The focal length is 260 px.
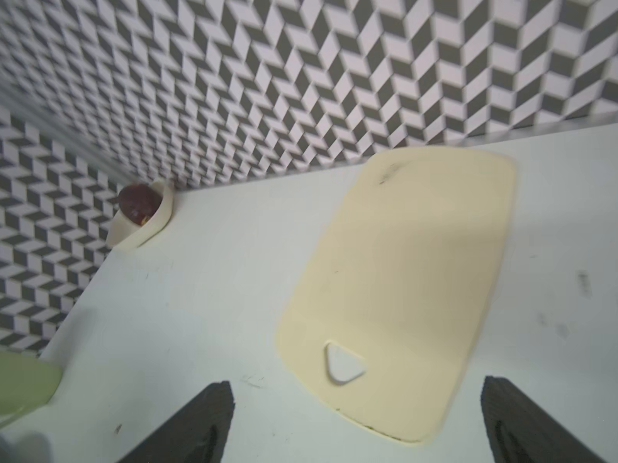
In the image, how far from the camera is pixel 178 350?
33.5 cm

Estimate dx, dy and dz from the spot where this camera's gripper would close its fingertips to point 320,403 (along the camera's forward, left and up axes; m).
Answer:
(0.137, -0.001, -0.092)

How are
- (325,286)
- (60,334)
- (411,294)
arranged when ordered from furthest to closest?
(60,334) → (325,286) → (411,294)

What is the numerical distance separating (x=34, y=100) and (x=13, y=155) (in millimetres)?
113

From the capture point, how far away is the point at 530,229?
229 millimetres

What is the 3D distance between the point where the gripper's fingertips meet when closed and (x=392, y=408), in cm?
14.9

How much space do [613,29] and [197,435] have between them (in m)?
0.385

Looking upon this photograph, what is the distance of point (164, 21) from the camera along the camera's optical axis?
337mm

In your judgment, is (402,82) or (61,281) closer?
(402,82)

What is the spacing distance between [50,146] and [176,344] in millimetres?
563

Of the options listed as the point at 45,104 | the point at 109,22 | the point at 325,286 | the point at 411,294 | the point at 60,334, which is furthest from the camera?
the point at 45,104

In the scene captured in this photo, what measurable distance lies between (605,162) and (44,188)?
36.37 inches

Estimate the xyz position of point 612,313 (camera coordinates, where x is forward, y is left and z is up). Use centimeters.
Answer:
(17.6, -22.1, -5.5)

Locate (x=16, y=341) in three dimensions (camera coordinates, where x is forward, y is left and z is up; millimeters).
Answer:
(555, 593, -208)

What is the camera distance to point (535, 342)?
18.7 cm

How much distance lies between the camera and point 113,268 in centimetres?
51.6

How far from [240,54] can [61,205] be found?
1.858 ft

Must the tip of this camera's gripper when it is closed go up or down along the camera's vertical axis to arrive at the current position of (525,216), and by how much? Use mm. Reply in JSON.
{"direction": "up", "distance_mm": 66}

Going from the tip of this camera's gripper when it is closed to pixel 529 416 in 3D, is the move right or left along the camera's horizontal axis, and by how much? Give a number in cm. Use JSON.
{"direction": "right", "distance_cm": 5.1}

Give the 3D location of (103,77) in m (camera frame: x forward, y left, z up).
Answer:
(0.447, 0.337, 0.236)

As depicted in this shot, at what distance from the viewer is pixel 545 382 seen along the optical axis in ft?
0.568

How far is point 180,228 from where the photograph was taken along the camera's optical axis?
48.6 centimetres

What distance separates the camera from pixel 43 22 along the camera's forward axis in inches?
15.61

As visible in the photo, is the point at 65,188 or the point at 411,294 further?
the point at 65,188

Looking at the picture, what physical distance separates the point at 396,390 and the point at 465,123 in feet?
0.946

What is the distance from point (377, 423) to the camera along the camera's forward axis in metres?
0.204

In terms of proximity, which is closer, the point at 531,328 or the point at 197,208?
the point at 531,328
